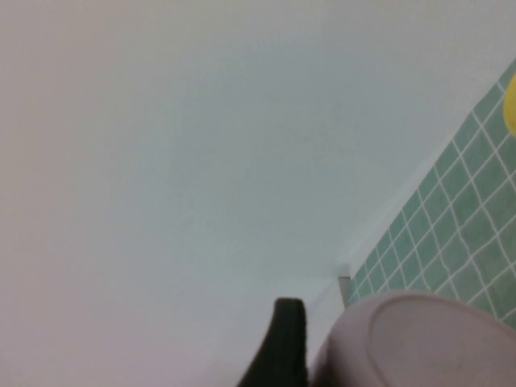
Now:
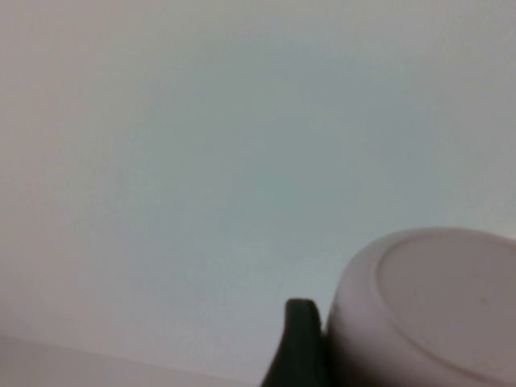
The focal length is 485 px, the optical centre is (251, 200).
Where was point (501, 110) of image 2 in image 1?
[346, 101]
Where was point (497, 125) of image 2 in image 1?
[344, 114]
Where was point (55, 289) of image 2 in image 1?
out of view
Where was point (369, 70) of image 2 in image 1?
[228, 71]
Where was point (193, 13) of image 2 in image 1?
[43, 20]
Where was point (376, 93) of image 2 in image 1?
[237, 92]
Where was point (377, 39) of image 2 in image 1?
[231, 42]
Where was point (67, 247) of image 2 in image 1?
out of view
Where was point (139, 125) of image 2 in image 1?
out of view
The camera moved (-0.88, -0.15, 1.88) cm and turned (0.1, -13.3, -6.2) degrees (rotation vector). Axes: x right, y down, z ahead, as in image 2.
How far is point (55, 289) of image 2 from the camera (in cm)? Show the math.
In image 1: out of view, so can't triangulate
Depth by eye ≈ 70.0 cm
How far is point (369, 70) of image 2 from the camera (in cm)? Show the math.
In image 1: (228, 71)
Lens distortion: small
With the camera's turn undone = (228, 71) rotated by (-0.1, 13.3, 6.2) degrees = (356, 74)
Disparity in x = 356 − 369 = -13 px
Pixels from centre = 356 − 251 = 105 px
Depth = (focal length × move right − pixels from centre × move ahead) ÷ disparity = (485 × (-0.88) − 105 × 1.88) ÷ (-13) = (-426.8 − 197.4) ÷ (-13) = -624.2 ÷ (-13) = 48.0 cm
